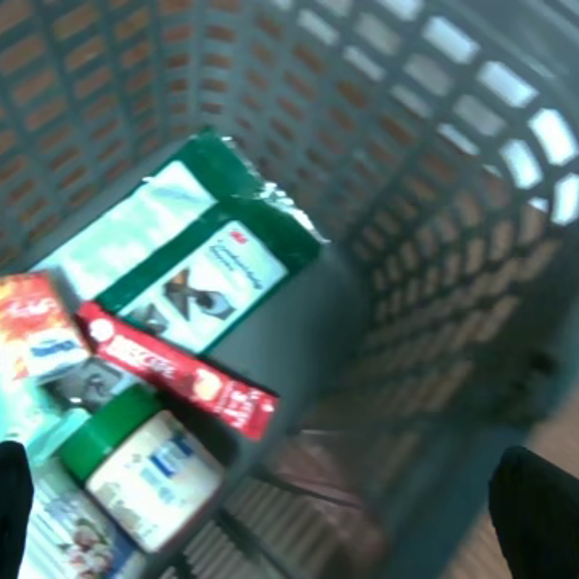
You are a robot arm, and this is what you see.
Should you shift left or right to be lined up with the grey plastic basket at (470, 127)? right
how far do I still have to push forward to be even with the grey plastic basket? 21.3 cm
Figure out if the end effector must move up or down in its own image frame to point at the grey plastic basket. up
